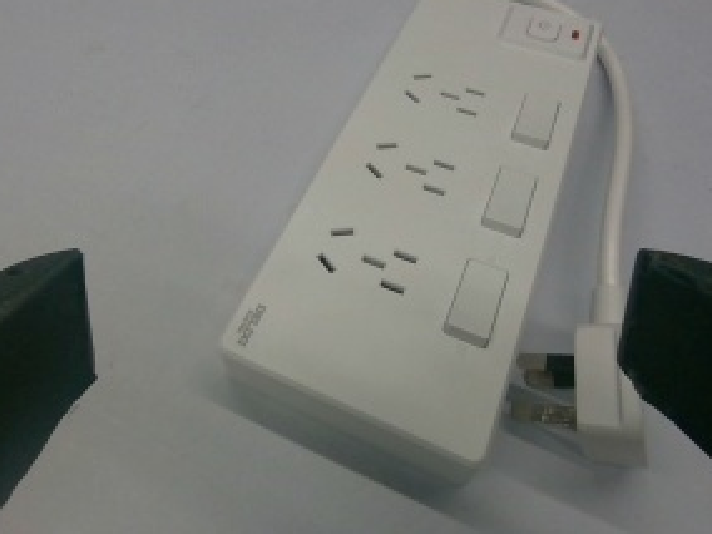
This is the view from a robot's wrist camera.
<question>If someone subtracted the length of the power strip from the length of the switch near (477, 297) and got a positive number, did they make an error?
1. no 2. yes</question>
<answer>2. yes</answer>
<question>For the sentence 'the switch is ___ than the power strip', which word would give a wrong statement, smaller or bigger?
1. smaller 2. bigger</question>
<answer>2. bigger</answer>
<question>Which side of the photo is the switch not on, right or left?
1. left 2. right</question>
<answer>1. left</answer>
